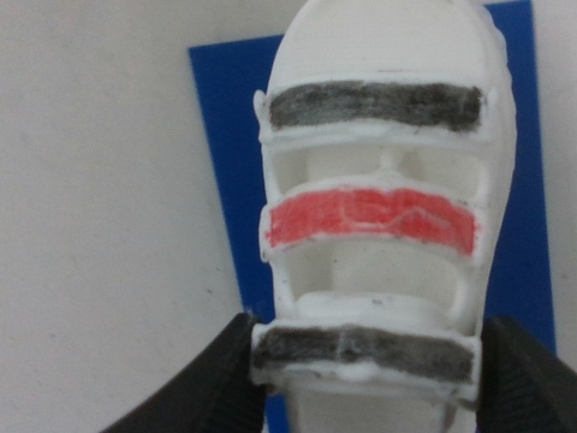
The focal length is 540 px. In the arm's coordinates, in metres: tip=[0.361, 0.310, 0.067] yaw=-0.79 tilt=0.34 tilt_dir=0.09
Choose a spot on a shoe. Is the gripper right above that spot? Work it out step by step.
Shoe: at (376, 144)
Going straight down, the gripper lands at: (365, 366)
Offset right in the picture ~ -0.002 m
Offset up in the picture ~ 0.047 m
Picture right, in the arm's axes = (cos(yaw), sin(yaw)) = (cos(-0.79), sin(-0.79)) = (0.704, -0.710)
Picture up, in the arm's axes = (-sin(yaw), cos(yaw)) = (0.710, 0.704)
Move = offset right * picture right + offset up * picture up = -0.002 * (0.704, -0.710) + 0.047 * (0.710, 0.704) = (0.032, 0.035) m
New position = tip + move = (0.361, 0.310) + (0.032, 0.035) = (0.393, 0.345) m
Length of the move = sqrt(0.032**2 + 0.035**2) = 0.047 m
Lined up (within 0.02 m)? 0.047 >= 0.02, so no
